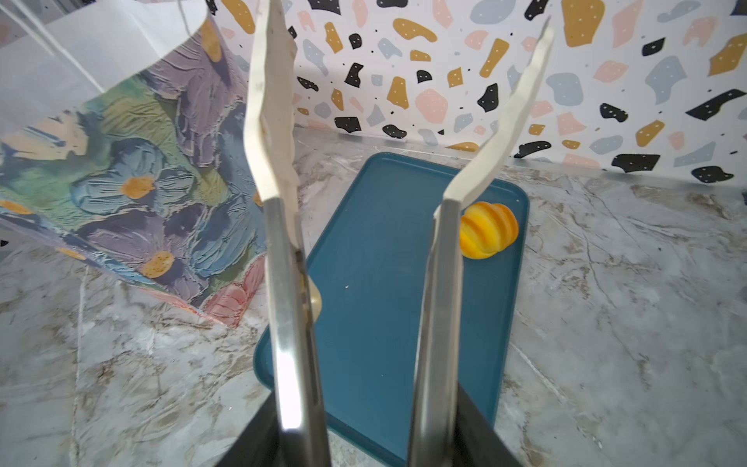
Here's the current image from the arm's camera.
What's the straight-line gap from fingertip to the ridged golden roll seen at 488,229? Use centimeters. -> Estimated at 28.4cm.
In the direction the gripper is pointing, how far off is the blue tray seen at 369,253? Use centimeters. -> 25.6cm forward.
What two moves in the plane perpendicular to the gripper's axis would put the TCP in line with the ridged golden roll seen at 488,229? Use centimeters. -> Go 15.5cm right and 5.8cm down.
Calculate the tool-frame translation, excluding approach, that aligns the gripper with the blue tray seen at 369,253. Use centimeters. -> Go 0.7cm right and 10.6cm down.
